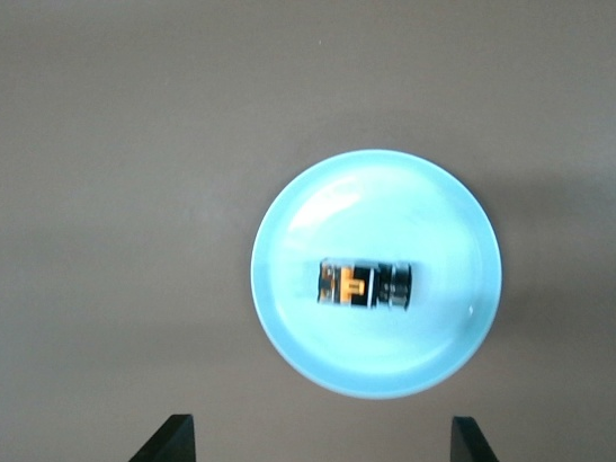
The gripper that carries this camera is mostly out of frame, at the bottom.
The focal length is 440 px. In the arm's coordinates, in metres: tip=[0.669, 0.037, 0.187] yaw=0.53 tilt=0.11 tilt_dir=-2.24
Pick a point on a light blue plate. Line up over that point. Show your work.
Light blue plate: pixel (375, 205)
Where the gripper would land: (361, 324)
Offset right in the picture: about 0.013 m
Offset up in the picture: about 0.091 m
Picture right, in the arm's axes = (cos(yaw), sin(yaw)) = (cos(0.53), sin(0.53)) = (0.863, 0.506)
Picture up, in the arm's axes = (-sin(yaw), cos(yaw)) = (-0.506, 0.863)
Move = offset right * picture right + offset up * picture up = 0.013 * (0.863, 0.506) + 0.091 * (-0.506, 0.863) = (-0.035, 0.085) m
Target = tip + move = (0.669, 0.037) + (-0.035, 0.085) = (0.634, 0.122) m
Distance to move = sqrt((-0.035)^2 + 0.085^2) = 0.092 m
Already lined up (within 0.02 m)? 0.092 >= 0.02, so no
